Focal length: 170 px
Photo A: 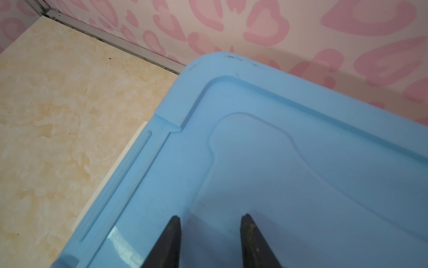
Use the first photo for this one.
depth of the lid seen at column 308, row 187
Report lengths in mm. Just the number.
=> 101
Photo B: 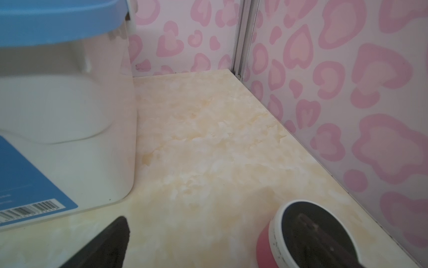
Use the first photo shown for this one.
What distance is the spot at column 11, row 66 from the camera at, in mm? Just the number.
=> 379
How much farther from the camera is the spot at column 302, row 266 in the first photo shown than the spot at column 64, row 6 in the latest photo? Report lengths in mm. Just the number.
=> 27
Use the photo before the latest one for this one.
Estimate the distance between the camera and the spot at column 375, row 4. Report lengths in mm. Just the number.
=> 155
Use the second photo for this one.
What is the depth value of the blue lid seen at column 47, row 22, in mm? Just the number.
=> 60
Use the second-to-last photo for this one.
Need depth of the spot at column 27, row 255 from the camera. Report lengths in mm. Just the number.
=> 253
